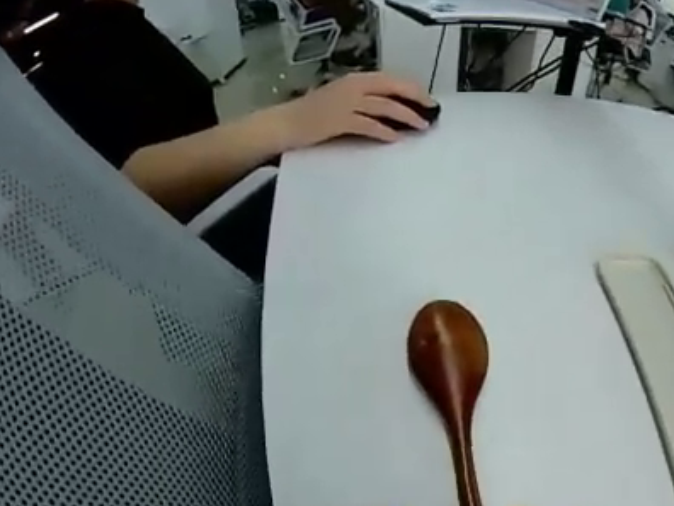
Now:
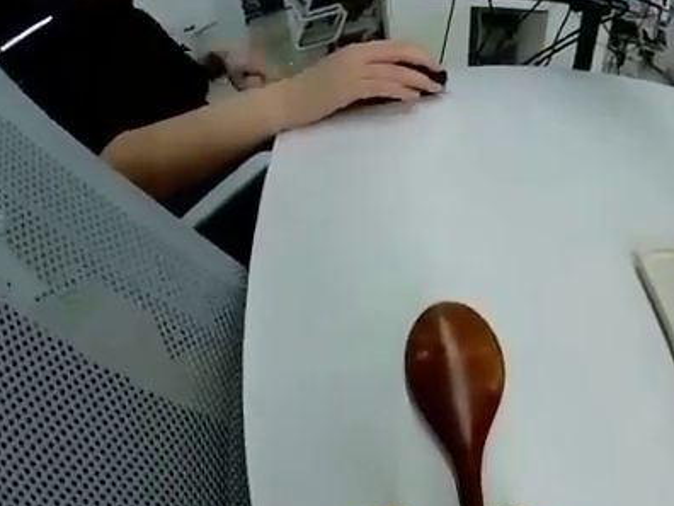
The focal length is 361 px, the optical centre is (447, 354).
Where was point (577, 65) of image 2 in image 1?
[559, 90]
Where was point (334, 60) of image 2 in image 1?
[334, 88]
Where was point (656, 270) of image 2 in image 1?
[614, 274]
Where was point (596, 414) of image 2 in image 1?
[561, 391]
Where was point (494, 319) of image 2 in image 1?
[476, 315]
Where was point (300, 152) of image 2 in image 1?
[306, 170]
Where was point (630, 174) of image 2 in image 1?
[599, 194]
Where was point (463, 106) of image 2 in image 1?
[453, 131]
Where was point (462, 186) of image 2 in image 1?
[450, 206]
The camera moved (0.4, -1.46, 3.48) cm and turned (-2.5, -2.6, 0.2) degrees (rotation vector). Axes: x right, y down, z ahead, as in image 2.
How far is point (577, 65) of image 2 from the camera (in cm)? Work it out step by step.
In image 1: (559, 90)
Lens distortion: too large to triangulate
Estimated depth ~ 49.3 cm
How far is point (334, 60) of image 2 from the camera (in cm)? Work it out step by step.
In image 1: (334, 88)
Lens distortion: too large to triangulate
Estimated depth ~ 22.3 cm
